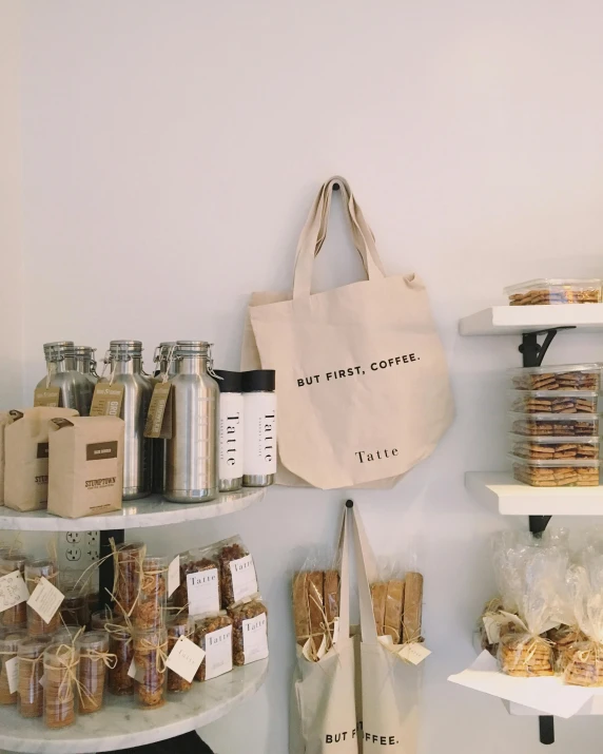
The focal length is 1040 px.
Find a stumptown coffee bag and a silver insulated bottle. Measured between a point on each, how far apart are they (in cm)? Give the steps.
Stumptown coffee bag: at (85, 465), depth ≈ 170.1 cm
Silver insulated bottle: at (193, 427), depth ≈ 180.1 cm
Gap in the image plane ≈ 17.4 cm
Depth gap = 180.1 − 170.1 = 10.0 cm
Distance = √(gap in the image plane² + depth gap²) = √(17.4² + 10.0²) = 20.1 cm
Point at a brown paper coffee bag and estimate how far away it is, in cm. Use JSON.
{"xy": [28, 457], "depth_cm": 175.6}
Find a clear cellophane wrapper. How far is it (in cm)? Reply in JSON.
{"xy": [531, 602], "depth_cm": 201.5}
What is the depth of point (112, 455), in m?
1.74
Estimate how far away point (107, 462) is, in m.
1.73
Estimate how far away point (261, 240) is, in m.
2.27
